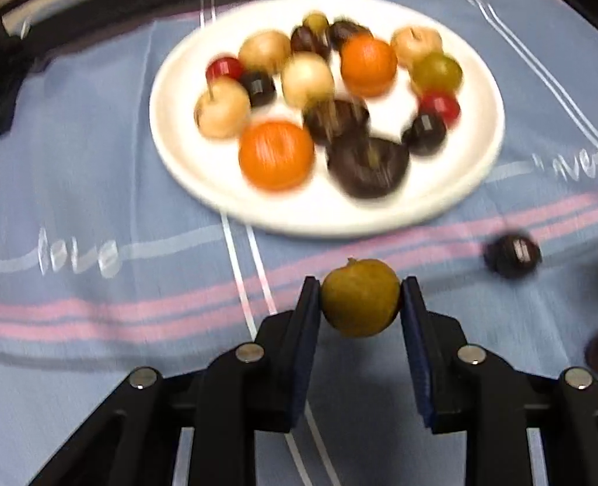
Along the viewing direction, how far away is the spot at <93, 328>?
~18.0 centimeters
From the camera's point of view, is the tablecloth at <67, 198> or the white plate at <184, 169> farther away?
The tablecloth
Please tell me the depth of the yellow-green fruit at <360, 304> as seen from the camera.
~11.2 centimeters
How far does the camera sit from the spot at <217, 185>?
~20.2 centimeters
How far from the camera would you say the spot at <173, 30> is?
~31.3 centimeters
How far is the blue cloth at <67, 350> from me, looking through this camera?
~17.6 centimeters
